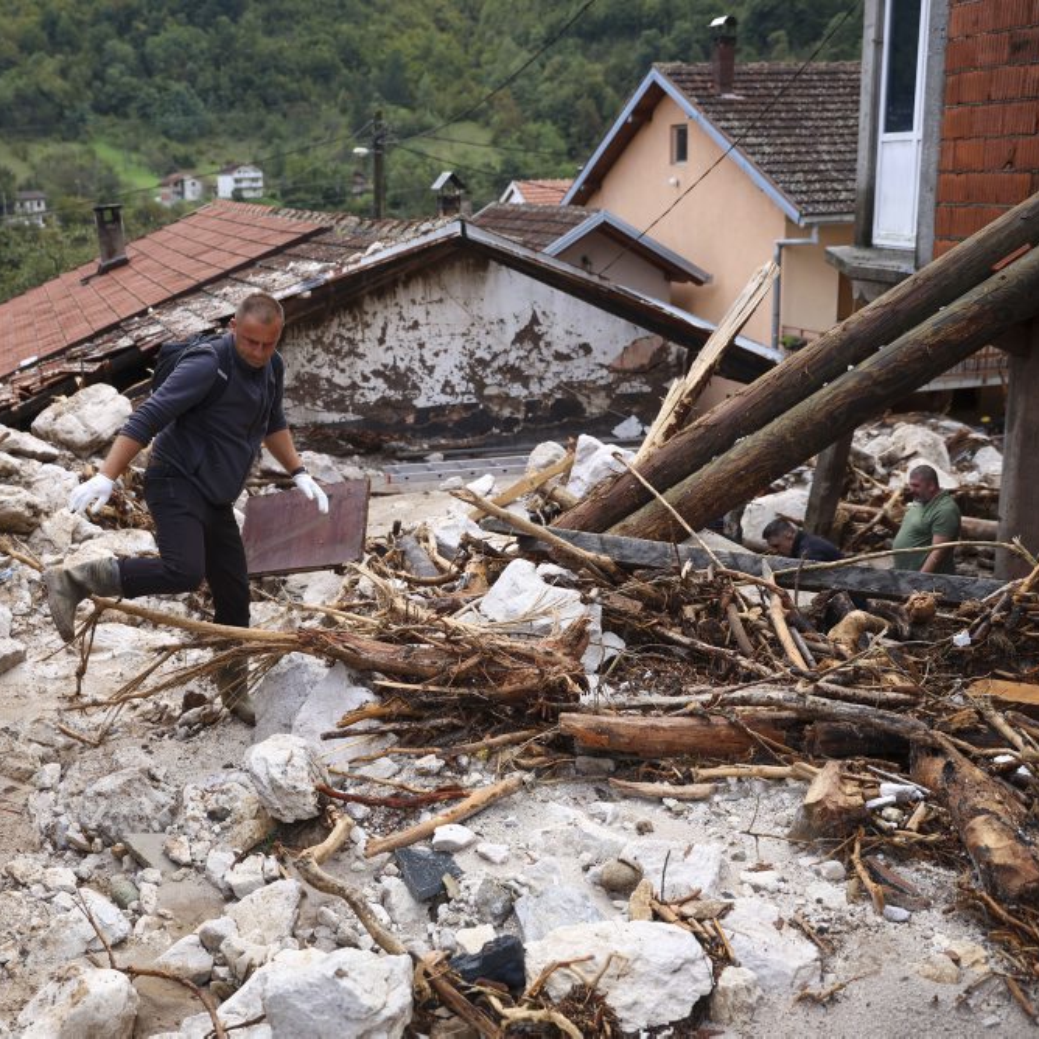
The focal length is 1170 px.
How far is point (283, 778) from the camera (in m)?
3.742
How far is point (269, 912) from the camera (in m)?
3.338
